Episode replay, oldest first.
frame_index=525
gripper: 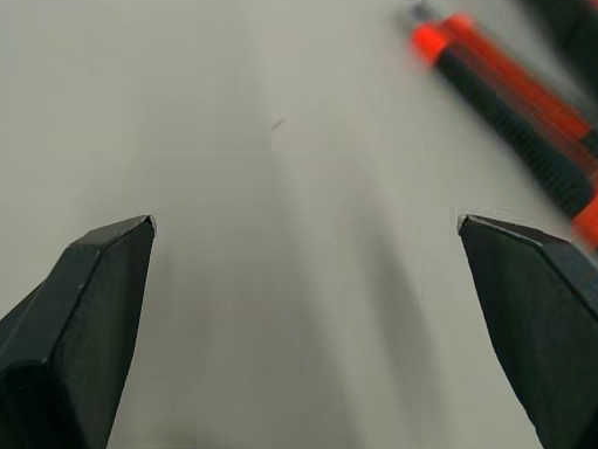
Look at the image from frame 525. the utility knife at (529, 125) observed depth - 0.175 metres.
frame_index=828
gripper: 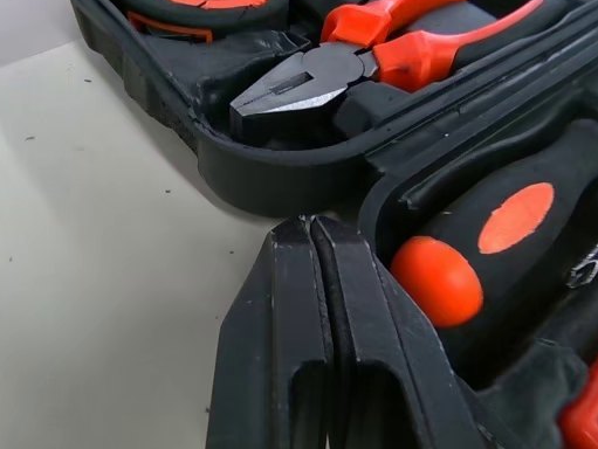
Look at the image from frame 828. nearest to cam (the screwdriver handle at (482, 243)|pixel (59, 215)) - The screwdriver handle at (482, 243).
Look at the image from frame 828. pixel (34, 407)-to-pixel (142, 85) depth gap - 0.038 metres.
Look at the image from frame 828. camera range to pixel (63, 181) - 0.129 metres.
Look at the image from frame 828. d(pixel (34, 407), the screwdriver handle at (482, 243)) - 0.101 metres.
